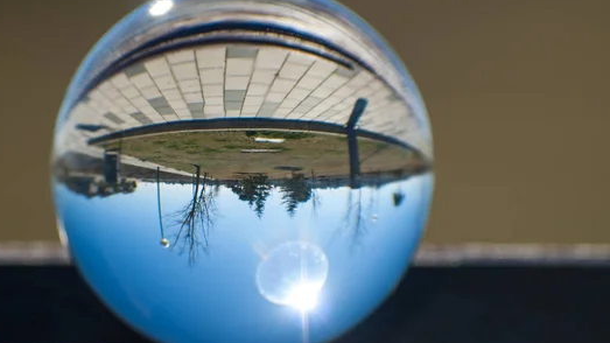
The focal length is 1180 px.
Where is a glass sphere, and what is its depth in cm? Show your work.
Position in the image: (240, 168)
Edge pixels: (51, 168), (429, 168)
Size in pixels = 429 - 51 = 378 px
True size ≈ 8.0 cm
Depth = focal length * true size / size in pixels = 1180 * 8.0 / 378 = 25.0 cm
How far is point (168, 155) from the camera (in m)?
0.239
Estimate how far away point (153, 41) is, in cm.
25.7
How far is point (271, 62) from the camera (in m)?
0.244
